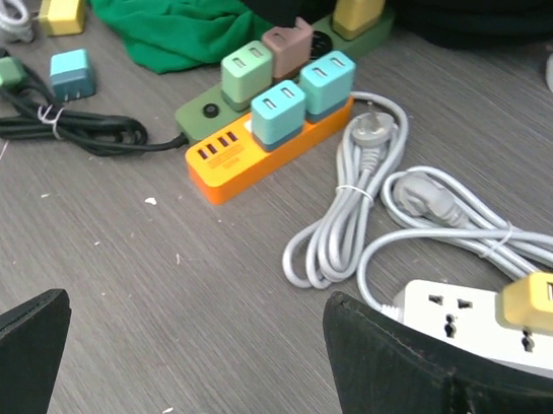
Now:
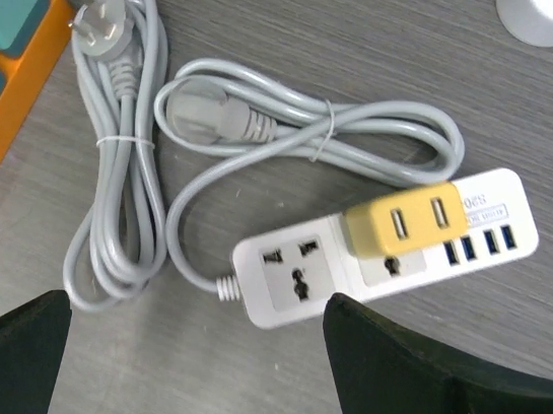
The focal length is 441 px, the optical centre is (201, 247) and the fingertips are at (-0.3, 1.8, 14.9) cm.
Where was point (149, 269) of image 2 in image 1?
[339, 275]
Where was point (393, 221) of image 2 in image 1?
[547, 289]
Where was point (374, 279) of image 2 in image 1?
[509, 347]
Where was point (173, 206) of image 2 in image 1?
[373, 244]
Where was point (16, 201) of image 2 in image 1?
[261, 203]
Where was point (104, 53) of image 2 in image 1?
[368, 140]
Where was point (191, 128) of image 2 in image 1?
[409, 198]
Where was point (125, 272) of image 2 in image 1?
[332, 268]
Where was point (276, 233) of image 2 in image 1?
[444, 285]
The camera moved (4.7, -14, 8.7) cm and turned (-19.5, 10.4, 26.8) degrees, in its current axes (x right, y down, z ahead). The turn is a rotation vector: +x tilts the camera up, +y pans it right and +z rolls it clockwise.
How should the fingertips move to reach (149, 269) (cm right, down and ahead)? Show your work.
Same point in image 1: (339, 275)
Lens distortion: small
Corrected for the turn = (339, 275) rotated by (19.5, -10.4, -26.8) degrees = (225, 79)
Parallax in y = 79 - 269 = -190 px
Pixels from centre = 79 - 247 = -168 px
Depth = (focal length * move down - pixels from centre * move ahead) / parallax = (441 * (-14) - (-168) * 8.7) / (-190) = (-6174 - (-1461.6)) / (-190) = -4712.4 / (-190) = 24.8 cm
Right of the camera = (x - centre x) * depth / focal length = (149 - 201) * 24.8 / 441 = -2.9 cm
Down from the camera = (y - centre y) * depth / focal length = (269 - 247) * 24.8 / 441 = 1.2 cm
Offset = (right, down, depth) - fingertips = (-2.9, 1.2, 24.8) - (-0.3, 1.8, 14.9) = (-2.6, -0.6, 9.9) cm
Between the fingers? no
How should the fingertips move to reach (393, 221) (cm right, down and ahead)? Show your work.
Same point in image 1: (547, 289)
Lens distortion: small
Corrected for the turn = (547, 289) rotated by (19.5, -10.4, -26.8) degrees = (405, 5)
Parallax in y = 5 - 221 = -216 px
Pixels from centre = 5 - 247 = -242 px
Depth = (focal length * move down - pixels from centre * move ahead) / parallax = (441 * (-14) - (-242) * 8.7) / (-216) = (-6174 - (-2105.4)) / (-216) = -4068.6 / (-216) = 18.8 cm
Right of the camera = (x - centre x) * depth / focal length = (393 - 201) * 18.8 / 441 = 8.2 cm
Down from the camera = (y - centre y) * depth / focal length = (221 - 247) * 18.8 / 441 = -1.1 cm
Offset = (right, down, depth) - fingertips = (8.2, -1.1, 18.8) - (-0.3, 1.8, 14.9) = (8.5, -2.9, 3.9) cm
Between the fingers? no
